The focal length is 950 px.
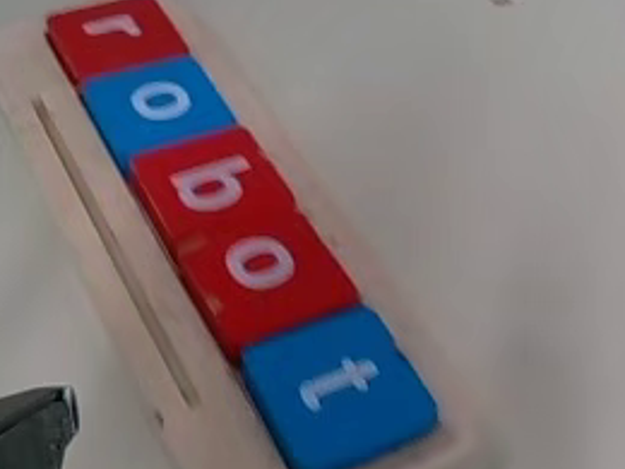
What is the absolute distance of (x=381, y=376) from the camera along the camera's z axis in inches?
7.53

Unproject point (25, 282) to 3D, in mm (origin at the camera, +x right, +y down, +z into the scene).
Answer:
(-65, 11, 218)

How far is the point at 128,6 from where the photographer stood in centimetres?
28.1

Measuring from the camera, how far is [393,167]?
0.813 ft

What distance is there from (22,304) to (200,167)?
0.052 m

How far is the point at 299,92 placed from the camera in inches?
10.53

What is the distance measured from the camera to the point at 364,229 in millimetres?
229

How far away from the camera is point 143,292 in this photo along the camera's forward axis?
0.211m

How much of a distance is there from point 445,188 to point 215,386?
8.6 cm

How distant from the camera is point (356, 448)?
0.593ft

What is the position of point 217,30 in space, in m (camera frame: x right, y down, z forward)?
(-0.027, -0.059, 0.286)

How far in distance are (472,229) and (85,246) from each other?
0.304 ft

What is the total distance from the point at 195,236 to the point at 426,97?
0.295 feet

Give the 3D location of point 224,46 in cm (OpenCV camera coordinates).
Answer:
(-2.5, -5.3, 28.0)

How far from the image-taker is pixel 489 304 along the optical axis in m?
0.216

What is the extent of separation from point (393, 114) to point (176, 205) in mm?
73

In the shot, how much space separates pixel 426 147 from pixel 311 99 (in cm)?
3.5

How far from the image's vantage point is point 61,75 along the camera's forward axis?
0.264 m

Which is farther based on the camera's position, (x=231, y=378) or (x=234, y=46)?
(x=234, y=46)
